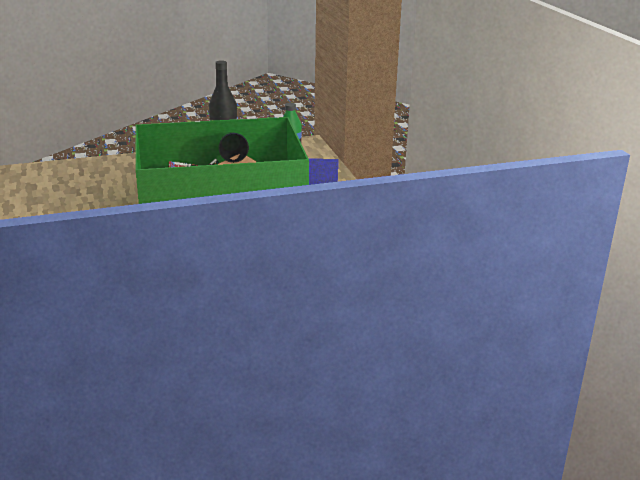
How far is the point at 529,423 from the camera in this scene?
133.9cm

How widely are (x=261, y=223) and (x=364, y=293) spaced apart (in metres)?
0.19

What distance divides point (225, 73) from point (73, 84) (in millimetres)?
2745

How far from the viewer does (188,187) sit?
6.222ft

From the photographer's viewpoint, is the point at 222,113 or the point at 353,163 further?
the point at 353,163

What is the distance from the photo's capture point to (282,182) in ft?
6.36

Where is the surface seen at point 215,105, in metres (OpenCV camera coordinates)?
(-0.279, -0.360, 2.186)

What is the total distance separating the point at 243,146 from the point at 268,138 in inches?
4.28

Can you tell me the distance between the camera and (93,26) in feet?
15.18

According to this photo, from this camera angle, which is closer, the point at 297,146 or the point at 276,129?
the point at 297,146

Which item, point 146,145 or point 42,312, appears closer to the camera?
point 42,312

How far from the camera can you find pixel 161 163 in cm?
216.9

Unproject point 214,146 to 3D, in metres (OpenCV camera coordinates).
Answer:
(-0.281, -0.249, 2.176)

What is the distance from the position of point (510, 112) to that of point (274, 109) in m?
3.50

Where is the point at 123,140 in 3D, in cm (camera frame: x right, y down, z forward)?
(-116.5, -59.0, 484.7)

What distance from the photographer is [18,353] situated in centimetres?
99.8

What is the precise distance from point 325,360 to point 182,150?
45.49 inches

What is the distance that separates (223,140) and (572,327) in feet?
3.77

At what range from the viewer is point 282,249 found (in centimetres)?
104.3

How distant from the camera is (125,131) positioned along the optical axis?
497.8 centimetres

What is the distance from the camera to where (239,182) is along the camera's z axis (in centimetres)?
191.6

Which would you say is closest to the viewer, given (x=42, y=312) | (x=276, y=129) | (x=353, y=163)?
(x=42, y=312)

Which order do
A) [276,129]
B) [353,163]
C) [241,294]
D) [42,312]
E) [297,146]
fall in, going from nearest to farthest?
[42,312]
[241,294]
[297,146]
[276,129]
[353,163]
